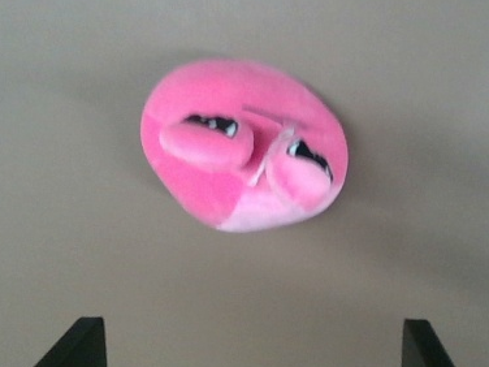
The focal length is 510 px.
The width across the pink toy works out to 17.7 cm.
